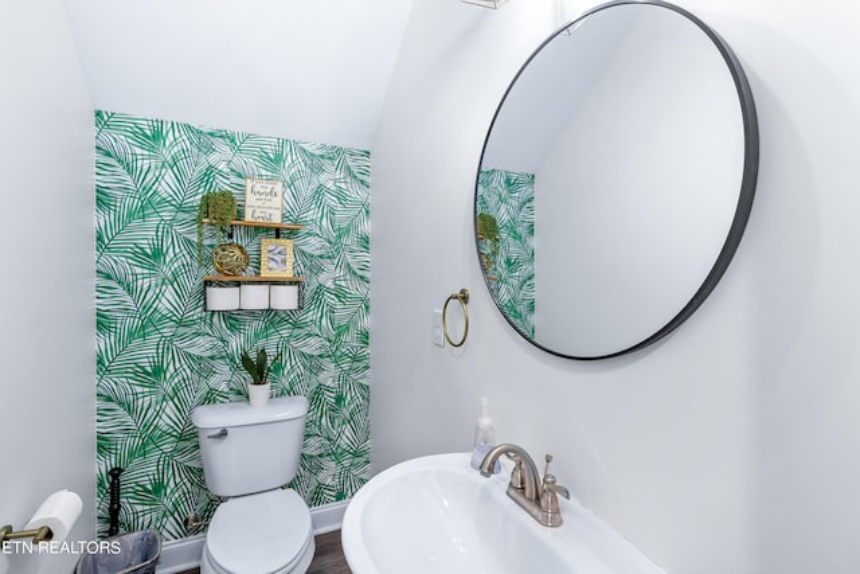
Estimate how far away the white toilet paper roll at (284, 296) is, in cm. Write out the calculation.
Opposite edges: (269, 297), (299, 297)
Real size: about 13.8 cm
Size in pixels = 299 - 269 = 30 px
Focal length: about 420 px
Distance from the camera = focal length * real size / size in pixels = 420 * 13.8 / 30 = 193.2 cm
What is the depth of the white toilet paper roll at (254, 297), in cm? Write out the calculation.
Opposite edges: (239, 297), (268, 297)
Real size: about 12.9 cm
Size in pixels = 268 - 239 = 29 px
Distance from the camera = focal length * real size / size in pixels = 420 * 12.9 / 29 = 186.8 cm
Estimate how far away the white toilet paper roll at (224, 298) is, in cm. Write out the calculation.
Opposite edges: (205, 298), (239, 298)
Real size: about 14.7 cm
Size in pixels = 239 - 205 = 34 px
Distance from the camera = focal length * real size / size in pixels = 420 * 14.7 / 34 = 181.6 cm
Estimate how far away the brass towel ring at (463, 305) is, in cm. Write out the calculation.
Opposite edges: (455, 292), (455, 348)
Real size: about 17.5 cm
Size in pixels = 348 - 292 = 56 px
Distance from the camera = focal length * real size / size in pixels = 420 * 17.5 / 56 = 131.2 cm
